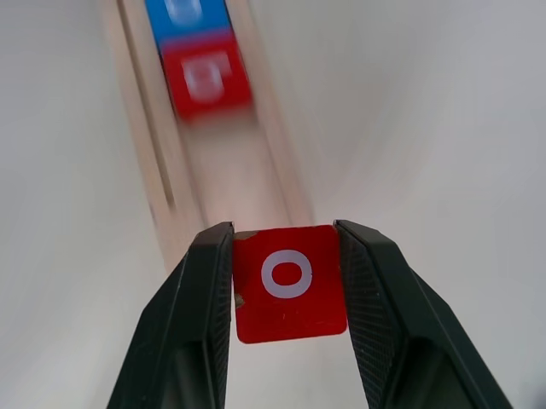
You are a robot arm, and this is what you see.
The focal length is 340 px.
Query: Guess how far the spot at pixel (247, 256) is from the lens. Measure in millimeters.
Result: 97 mm
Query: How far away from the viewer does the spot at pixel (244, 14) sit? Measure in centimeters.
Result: 15 cm
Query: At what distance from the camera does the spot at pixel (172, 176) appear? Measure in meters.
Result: 0.13 m
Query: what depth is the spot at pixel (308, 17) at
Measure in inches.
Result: 6 in
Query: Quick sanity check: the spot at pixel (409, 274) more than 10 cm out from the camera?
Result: no
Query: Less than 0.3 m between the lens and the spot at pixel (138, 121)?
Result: yes
